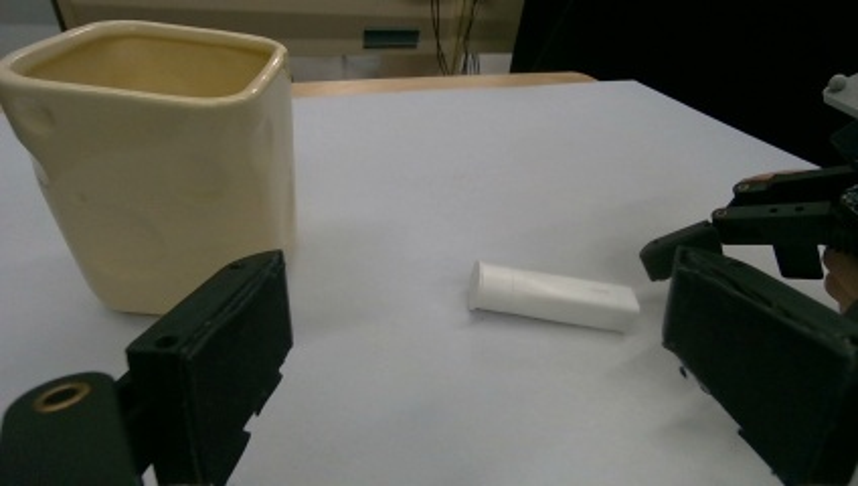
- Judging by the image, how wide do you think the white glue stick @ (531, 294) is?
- approximately 23 mm
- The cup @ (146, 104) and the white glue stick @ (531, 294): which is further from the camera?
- the white glue stick
